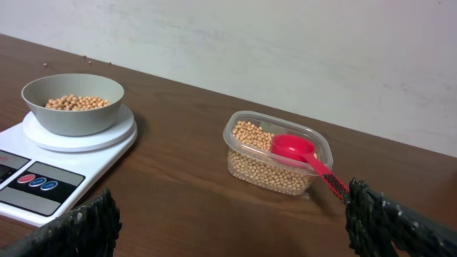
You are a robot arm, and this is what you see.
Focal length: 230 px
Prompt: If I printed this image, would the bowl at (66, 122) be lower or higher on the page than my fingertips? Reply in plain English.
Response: The bowl at (66, 122) is higher in the image.

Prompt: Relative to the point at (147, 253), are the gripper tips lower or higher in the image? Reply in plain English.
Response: The gripper tips are higher in the image.

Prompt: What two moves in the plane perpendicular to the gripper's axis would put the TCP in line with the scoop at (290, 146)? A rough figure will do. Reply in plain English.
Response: The in-plane displacement from the gripper axis to the scoop at (290, 146) amounts to 10 centimeters to the right and 10 centimeters down.

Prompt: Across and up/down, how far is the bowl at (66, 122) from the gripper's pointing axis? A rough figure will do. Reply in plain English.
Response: In the gripper's frame, pointing the fingers straight at the bowl at (66, 122) calls for a shift of 19 centimeters to the left and 4 centimeters down.

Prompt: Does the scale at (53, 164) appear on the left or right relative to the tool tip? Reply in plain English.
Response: Hmm, left.

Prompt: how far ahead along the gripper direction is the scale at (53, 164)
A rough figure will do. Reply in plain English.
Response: Still 16 centimeters.

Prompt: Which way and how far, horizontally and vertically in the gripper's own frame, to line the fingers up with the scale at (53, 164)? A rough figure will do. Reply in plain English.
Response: Go 21 centimeters to the left and 9 centimeters down.

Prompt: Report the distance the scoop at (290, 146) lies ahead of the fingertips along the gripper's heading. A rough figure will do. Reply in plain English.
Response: 24 centimeters.

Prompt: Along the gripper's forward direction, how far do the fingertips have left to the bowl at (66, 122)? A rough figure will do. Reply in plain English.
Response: Roughly 18 centimeters.

